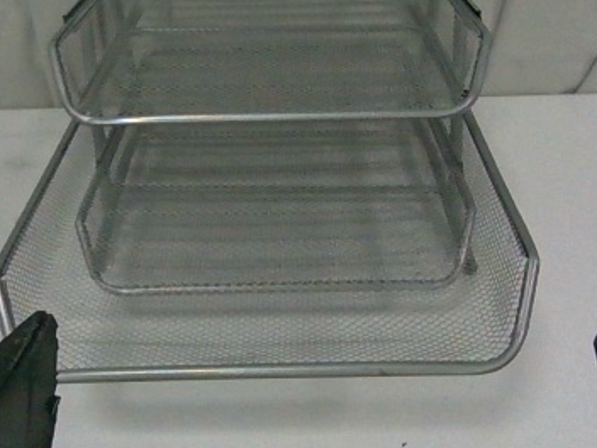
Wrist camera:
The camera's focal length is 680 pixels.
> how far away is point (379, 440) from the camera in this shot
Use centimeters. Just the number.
40.6
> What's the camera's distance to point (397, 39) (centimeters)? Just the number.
68.9
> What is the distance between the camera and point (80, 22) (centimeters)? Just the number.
41.7
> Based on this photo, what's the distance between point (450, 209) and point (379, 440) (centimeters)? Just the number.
17.7
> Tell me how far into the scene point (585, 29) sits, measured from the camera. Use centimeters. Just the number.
70.9
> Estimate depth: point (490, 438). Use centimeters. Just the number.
40.9
